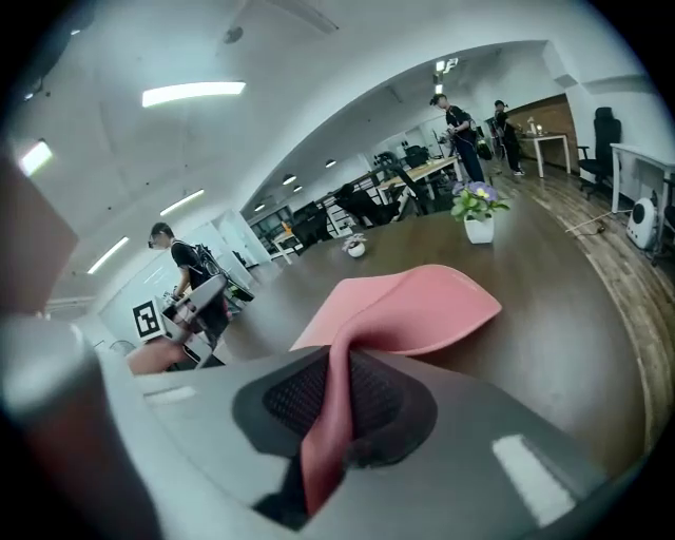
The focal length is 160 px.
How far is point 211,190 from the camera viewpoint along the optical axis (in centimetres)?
401.6

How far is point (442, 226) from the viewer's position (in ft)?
1.560

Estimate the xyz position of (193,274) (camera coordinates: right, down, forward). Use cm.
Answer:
(-134.5, 7.1, 115.9)

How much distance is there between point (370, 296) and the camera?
1.251 feet

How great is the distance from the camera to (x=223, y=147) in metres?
2.896

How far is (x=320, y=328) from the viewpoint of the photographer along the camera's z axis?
1.247 feet

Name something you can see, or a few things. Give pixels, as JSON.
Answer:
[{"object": "mat", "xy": [422, 307]}]

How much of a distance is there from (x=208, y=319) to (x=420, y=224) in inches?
27.86

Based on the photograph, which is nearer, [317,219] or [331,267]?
[331,267]

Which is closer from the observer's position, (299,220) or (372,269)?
(372,269)

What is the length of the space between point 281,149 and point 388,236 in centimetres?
346.3

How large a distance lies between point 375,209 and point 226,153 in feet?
15.215

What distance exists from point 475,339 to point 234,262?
19.294ft

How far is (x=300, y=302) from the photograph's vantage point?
1.830 feet

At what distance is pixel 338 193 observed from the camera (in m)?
1.714

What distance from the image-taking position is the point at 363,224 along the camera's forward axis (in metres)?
2.094

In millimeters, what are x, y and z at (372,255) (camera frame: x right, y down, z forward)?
(122, -41, 561)

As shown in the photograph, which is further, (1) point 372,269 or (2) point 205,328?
(1) point 372,269
